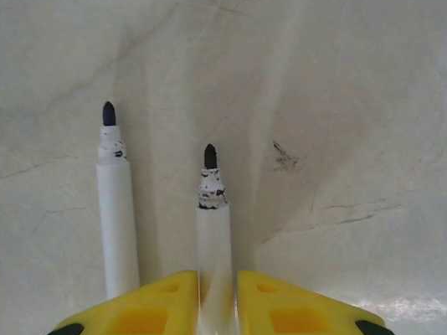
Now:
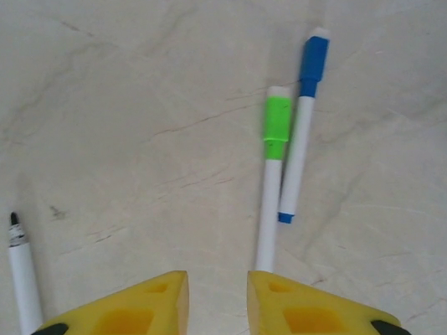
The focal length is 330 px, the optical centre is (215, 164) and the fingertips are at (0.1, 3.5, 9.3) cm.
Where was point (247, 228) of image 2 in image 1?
out of view
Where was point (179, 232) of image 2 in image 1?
out of view
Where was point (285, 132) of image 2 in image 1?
out of view
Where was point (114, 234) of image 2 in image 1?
[378, 216]
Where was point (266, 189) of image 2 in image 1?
out of view
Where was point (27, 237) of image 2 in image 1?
[227, 194]
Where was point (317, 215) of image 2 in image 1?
out of view
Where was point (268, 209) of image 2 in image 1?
out of view
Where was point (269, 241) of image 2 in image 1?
out of view
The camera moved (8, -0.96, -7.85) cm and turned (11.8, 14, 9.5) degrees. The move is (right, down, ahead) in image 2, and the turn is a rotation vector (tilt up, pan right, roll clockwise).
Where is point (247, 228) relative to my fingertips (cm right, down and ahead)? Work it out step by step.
Same point in image 1: out of view, so can't triangulate
Depth by eye ≈ 18.7 cm
Right of the camera = (x - centre x) · depth / focal length = (247 - 215) · 18.7 / 330 = 1.8 cm
Down from the camera = (y - centre y) · depth / focal length = (228 - 164) · 18.7 / 330 = 3.6 cm
Offset = (right, down, depth) - fingertips = (1.8, 3.6, 18.7) - (0.1, 3.5, 9.3) = (1.7, 0.1, 9.4) cm
Would closing now pinch that exact spot? no
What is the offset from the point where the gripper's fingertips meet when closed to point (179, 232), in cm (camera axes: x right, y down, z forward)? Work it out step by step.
Same point in image 1: out of view, so can't triangulate
Depth by eye ≈ 18.0 cm
Right of the camera = (x - centre x) · depth / focal length = (179 - 215) · 18.0 / 330 = -2.0 cm
Down from the camera = (y - centre y) · depth / focal length = (232 - 164) · 18.0 / 330 = 3.7 cm
Offset = (right, down, depth) - fingertips = (-2.0, 3.7, 18.0) - (0.1, 3.5, 9.3) = (-2.1, 0.2, 8.7) cm
Would closing now pinch that exact spot? no
